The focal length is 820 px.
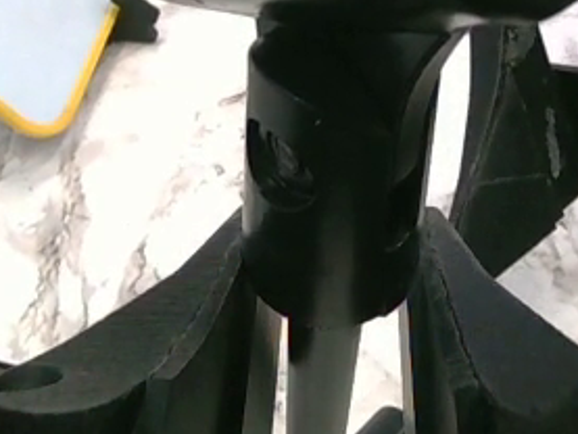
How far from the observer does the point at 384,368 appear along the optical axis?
0.40 meters

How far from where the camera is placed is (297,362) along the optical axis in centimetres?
12.7

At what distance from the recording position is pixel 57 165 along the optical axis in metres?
0.47

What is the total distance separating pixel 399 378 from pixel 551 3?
1.123 ft

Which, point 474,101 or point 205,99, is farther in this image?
point 205,99

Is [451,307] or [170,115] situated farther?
[170,115]

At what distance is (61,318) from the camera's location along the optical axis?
0.41 m

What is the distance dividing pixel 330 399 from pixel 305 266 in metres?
0.04

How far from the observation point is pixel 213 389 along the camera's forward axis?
90 mm

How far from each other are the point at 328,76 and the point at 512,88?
19.5 cm

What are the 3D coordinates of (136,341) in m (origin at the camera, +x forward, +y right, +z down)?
(0.089, -0.016, 0.013)

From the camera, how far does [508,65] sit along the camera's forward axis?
0.27 meters

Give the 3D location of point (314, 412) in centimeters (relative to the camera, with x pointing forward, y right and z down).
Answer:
(13.5, 0.4, 3.1)

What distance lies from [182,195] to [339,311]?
0.35 m

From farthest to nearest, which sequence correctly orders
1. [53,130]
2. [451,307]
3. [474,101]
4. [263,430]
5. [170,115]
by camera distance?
[170,115] > [53,130] > [474,101] > [263,430] > [451,307]

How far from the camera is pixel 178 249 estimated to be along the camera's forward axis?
0.44 meters

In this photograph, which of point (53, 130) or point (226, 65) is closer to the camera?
point (53, 130)

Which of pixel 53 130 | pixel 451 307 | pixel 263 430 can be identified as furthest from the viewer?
pixel 53 130

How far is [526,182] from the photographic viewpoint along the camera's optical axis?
11.01 inches

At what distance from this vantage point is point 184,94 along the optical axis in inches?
19.71

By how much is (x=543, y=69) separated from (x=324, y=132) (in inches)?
8.07

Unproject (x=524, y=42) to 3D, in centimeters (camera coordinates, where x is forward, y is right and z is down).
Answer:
(26.7, 8.0, -5.9)
